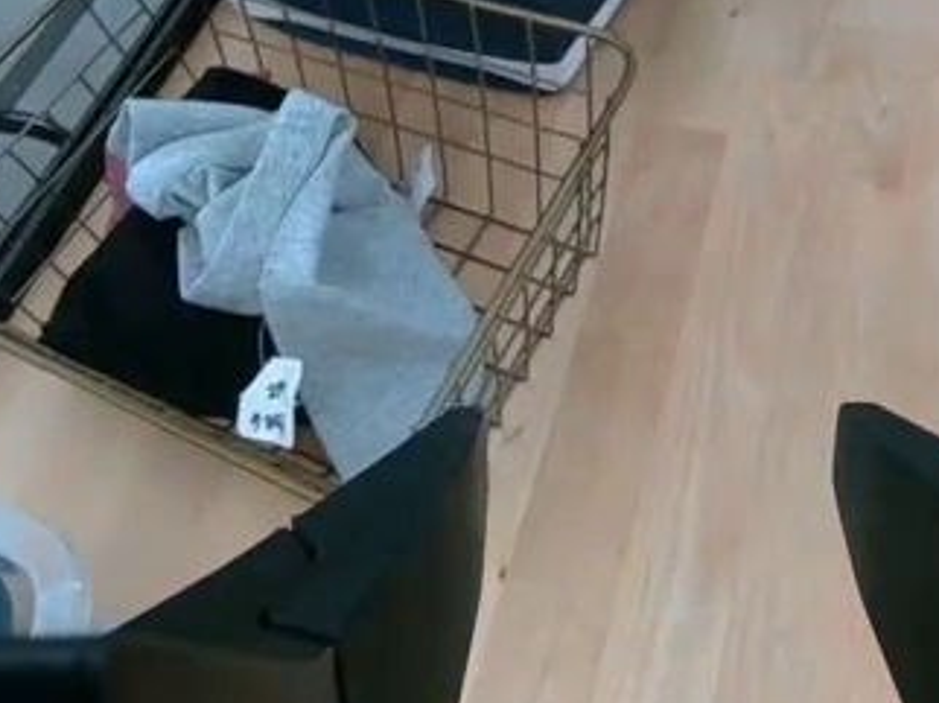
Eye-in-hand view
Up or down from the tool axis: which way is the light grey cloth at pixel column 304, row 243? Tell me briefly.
Move down.
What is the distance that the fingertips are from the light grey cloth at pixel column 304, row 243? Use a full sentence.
The gap between the jaw tips and the light grey cloth at pixel column 304, row 243 is about 28.0 cm.
